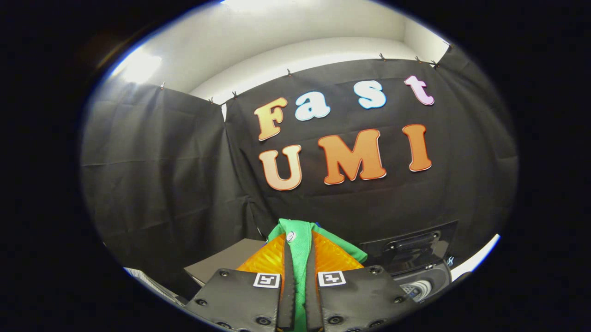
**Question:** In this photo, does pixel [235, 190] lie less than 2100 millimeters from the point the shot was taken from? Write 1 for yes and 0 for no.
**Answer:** 1

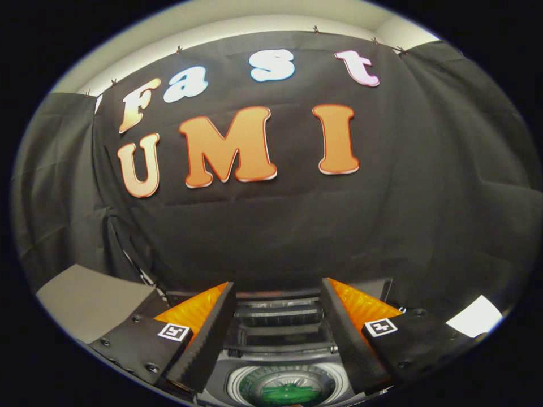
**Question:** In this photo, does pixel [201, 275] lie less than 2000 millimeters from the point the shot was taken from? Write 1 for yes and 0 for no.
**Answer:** 1

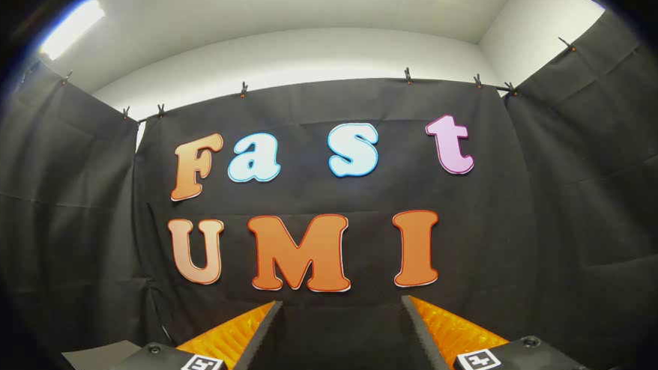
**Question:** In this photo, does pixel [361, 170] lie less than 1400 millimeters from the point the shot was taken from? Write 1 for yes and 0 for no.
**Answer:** 1

